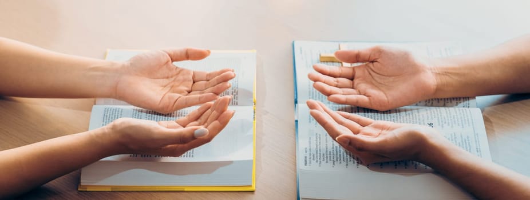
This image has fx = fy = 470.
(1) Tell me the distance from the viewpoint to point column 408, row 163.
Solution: 0.610 metres
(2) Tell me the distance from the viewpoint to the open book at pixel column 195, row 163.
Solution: 0.605 metres
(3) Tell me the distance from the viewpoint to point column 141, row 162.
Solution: 0.605 metres
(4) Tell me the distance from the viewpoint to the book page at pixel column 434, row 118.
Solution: 0.639 metres
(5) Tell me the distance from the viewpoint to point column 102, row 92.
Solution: 0.642 metres
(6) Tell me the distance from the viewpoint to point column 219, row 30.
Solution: 0.719 metres
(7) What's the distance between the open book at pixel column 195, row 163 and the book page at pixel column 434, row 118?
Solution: 0.324 metres
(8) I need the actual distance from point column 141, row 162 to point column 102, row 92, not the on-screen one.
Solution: 0.115 metres
